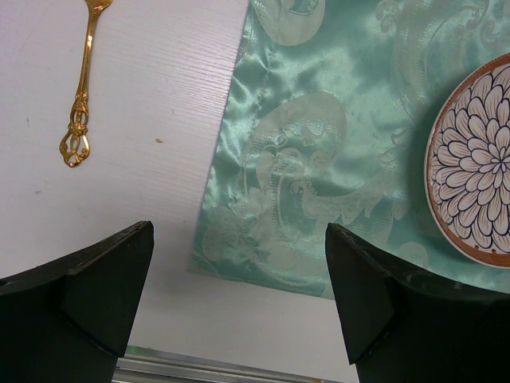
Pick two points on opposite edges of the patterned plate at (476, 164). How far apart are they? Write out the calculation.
True size ≈ 16.5 cm
Edges: (467, 76), (467, 256)
Apparent size = 256 - 76 = 180 px
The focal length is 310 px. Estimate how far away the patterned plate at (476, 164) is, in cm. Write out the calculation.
Distance from the camera = focal length × true size / apparent size = 310 × 16.5 / 180 = 28.4 cm
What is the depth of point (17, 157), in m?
0.280
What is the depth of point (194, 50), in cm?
27.9
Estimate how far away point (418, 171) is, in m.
0.315
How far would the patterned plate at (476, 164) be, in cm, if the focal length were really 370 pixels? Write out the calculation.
Distance from the camera = focal length × true size / apparent size = 370 × 16.5 / 180 = 33.9 cm
